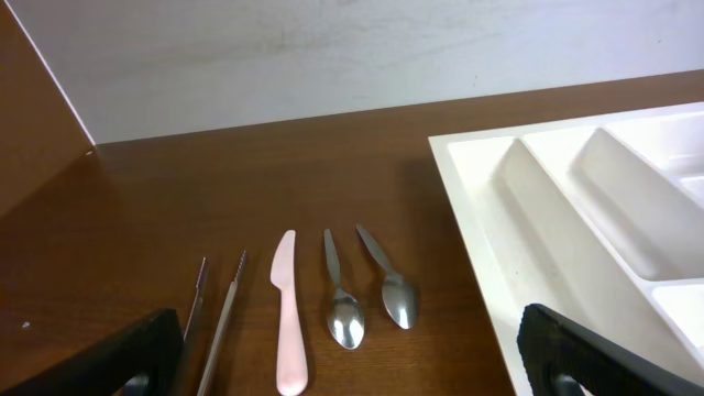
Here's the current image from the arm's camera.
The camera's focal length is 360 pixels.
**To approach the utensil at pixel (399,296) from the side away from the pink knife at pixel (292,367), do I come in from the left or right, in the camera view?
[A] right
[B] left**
[A] right

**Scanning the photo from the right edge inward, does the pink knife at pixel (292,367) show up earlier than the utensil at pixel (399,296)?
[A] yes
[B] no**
[B] no

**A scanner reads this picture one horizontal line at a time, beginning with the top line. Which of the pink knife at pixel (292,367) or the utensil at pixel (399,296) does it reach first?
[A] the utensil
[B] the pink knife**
[A] the utensil

